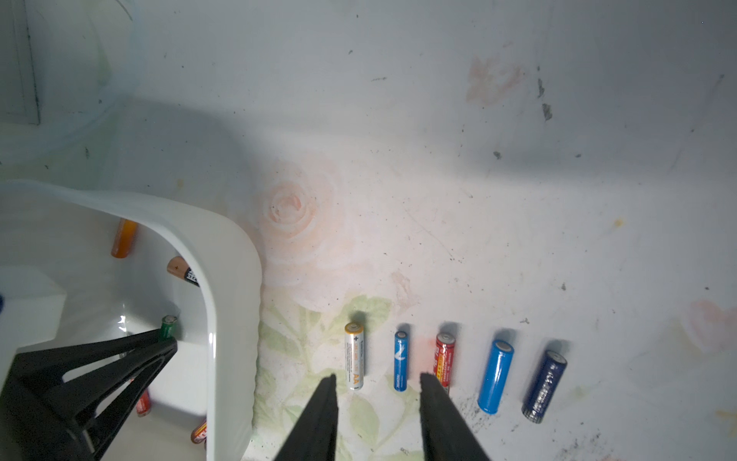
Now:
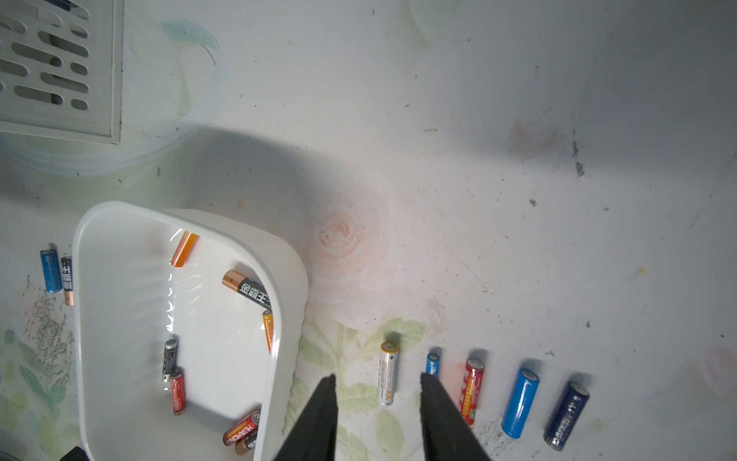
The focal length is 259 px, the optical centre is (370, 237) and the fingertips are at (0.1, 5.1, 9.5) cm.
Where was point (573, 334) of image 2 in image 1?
[548, 298]
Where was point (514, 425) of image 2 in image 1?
[491, 400]
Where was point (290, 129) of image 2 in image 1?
[224, 91]
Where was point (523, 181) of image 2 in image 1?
[485, 131]
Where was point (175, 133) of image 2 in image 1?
[99, 106]
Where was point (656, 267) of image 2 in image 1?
[634, 218]
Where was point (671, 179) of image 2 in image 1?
[647, 115]
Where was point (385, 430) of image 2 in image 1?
[359, 415]
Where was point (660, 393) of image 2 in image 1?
[642, 355]
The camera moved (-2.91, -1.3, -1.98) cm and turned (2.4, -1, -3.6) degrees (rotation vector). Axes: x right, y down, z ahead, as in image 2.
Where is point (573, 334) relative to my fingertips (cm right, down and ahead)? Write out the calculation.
Match in image 1: (548, 298)
Lens distortion: small
Corrected for the turn = (548, 298) rotated by (-2.4, 1, 3.6) degrees = (552, 322)
Disparity in x = 552 - 573 = -21 px
Pixels from centre = 552 - 370 = 182 px
Depth = (focal length * move right - pixels from centre * move ahead) / disparity = (259 * (-2.91) - 182 * (-1.98)) / (-21) = (-753.69 - (-360.36)) / (-21) = -393.33 / (-21) = 18.7 cm
Right of the camera ≈ 14.6 cm
Down from the camera ≈ 6.5 cm
Offset = (right, down, depth) - fingertips = (14.6, 6.5, 18.7) - (0.1, 5.1, 9.5) = (14.5, 1.4, 9.2) cm
Would the fingertips close on that exact spot? no
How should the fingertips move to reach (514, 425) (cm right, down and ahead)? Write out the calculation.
Match in image 1: (491, 400)
Lens distortion: small
Corrected for the turn = (491, 400) rotated by (-2.4, 1, 3.6) degrees = (489, 425)
Disparity in x = 489 - 514 = -25 px
Pixels from centre = 489 - 370 = 119 px
Depth = (focal length * move right - pixels from centre * move ahead) / disparity = (259 * (-2.91) - 119 * (-1.98)) / (-25) = (-753.69 - (-235.62)) / (-25) = -518.07 / (-25) = 20.7 cm
Right of the camera ≈ 11.5 cm
Down from the camera ≈ 14.1 cm
Offset = (right, down, depth) - fingertips = (11.5, 14.1, 20.7) - (0.1, 5.1, 9.5) = (11.4, 9.0, 11.2) cm
Would the fingertips close on that exact spot? no
